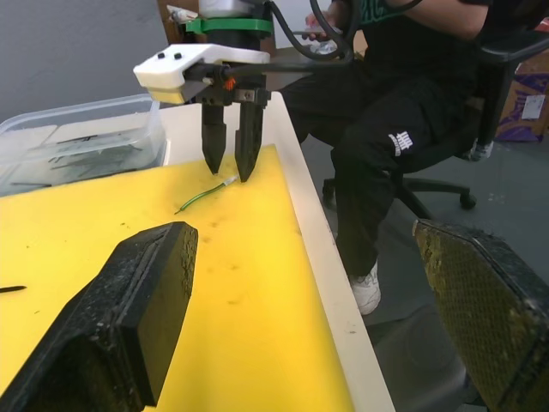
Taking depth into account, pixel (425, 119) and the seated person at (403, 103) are 7.2cm apart.
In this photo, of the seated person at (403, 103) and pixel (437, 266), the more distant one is the seated person at (403, 103).
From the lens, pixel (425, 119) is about 86.2cm away.
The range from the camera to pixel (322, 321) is 20.9cm.
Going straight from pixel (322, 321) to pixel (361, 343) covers 2.6cm.
